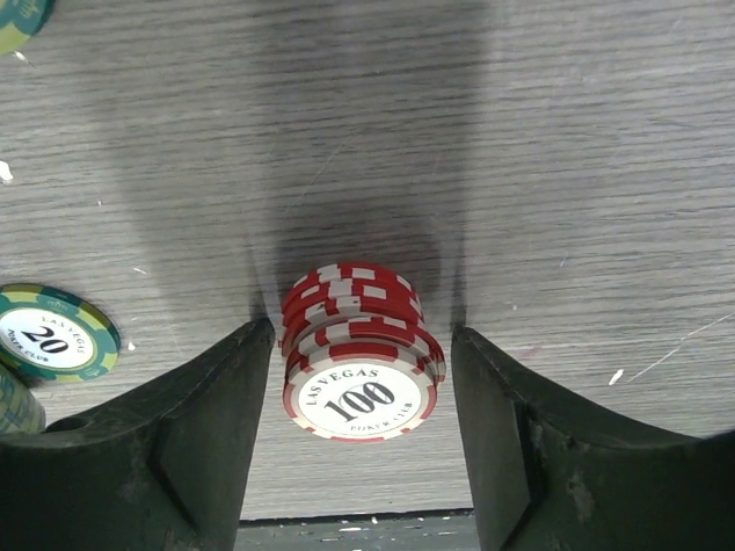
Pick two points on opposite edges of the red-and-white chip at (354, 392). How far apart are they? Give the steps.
Physical span ≈ 3.8 cm
Edge pixels: (284, 392), (435, 392)
Apparent span = 435 − 284 = 151 px
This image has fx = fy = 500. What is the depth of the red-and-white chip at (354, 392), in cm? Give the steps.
Depth = focal length × physical span / apparent span = 500 × 3.8 / 151 = 12.6 cm
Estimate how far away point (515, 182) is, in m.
0.119
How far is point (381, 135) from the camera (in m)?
0.110
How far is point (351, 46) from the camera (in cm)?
9.7
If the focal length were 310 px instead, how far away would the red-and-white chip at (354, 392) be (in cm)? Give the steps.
Depth = focal length × physical span / apparent span = 310 × 3.8 / 151 = 7.8 cm
